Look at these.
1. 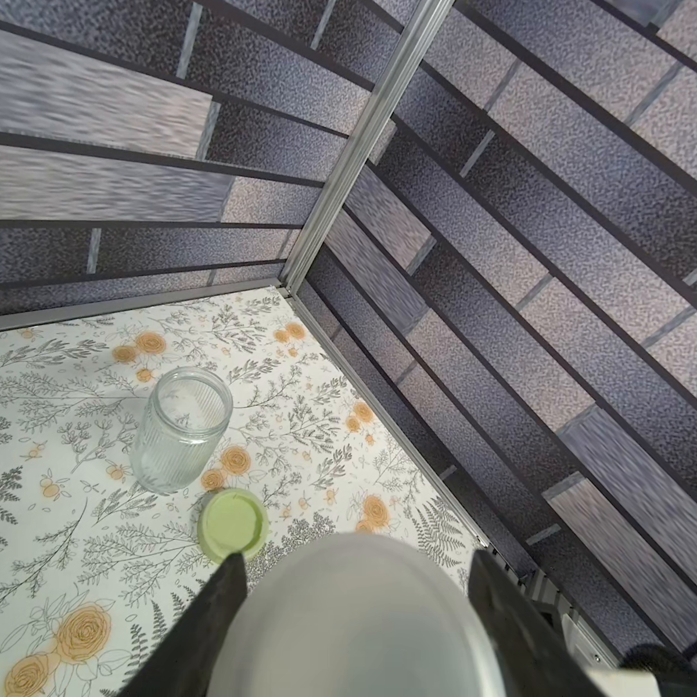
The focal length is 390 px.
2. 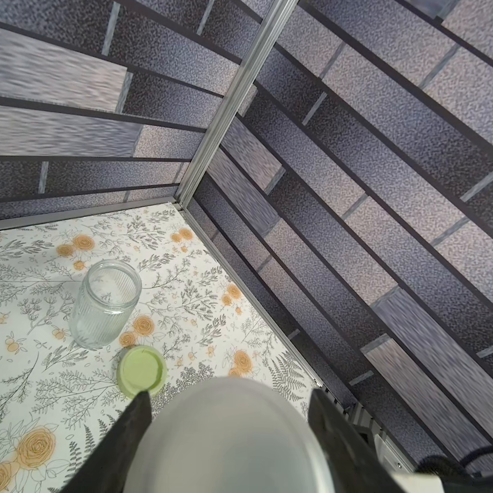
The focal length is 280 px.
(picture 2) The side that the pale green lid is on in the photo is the left.
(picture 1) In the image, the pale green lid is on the left.
